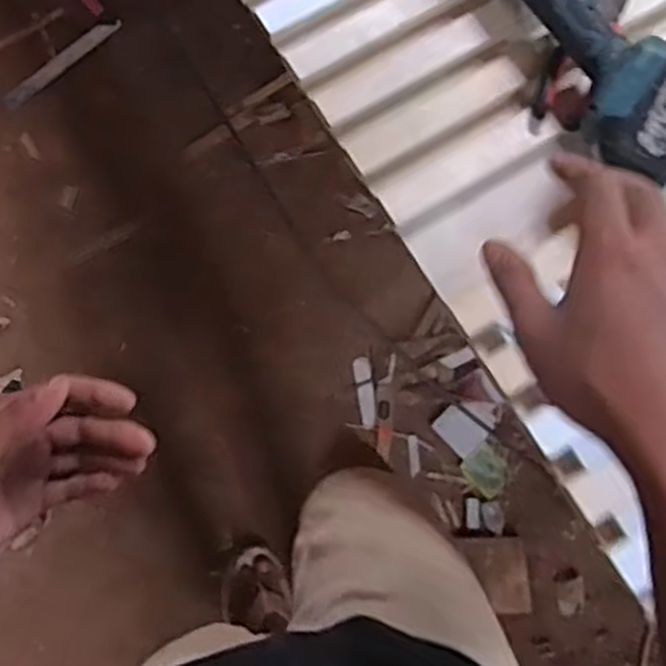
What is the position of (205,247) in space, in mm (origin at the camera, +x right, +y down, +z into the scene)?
(-269, -184, 1551)

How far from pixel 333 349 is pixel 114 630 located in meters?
0.641

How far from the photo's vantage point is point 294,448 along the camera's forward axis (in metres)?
1.508

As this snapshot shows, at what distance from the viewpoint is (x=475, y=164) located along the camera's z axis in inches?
23.93

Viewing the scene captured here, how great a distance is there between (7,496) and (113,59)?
1.388 m

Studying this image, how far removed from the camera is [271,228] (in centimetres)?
155.3

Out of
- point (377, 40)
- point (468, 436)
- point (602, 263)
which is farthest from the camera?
point (468, 436)

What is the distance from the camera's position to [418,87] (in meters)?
0.629

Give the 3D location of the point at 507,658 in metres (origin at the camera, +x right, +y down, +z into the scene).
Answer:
(0.121, 0.223, 0.593)

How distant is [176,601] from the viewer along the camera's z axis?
4.791 feet

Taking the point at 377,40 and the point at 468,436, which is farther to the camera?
the point at 468,436

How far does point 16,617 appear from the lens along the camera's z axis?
1.449 metres

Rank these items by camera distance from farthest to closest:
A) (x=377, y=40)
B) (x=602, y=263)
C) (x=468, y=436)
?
(x=468, y=436) > (x=377, y=40) > (x=602, y=263)

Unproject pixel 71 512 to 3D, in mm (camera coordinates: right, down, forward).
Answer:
(-491, 324, 1455)

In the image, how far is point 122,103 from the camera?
1610mm

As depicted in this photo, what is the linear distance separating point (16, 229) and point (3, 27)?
58.0cm

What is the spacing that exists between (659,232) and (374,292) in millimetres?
1162

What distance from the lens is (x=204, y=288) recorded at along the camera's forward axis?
1.543 m

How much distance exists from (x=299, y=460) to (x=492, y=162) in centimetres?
99.2

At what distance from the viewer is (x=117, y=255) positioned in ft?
5.153

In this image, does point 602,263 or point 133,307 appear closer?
point 602,263

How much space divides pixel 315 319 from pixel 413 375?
0.221 m
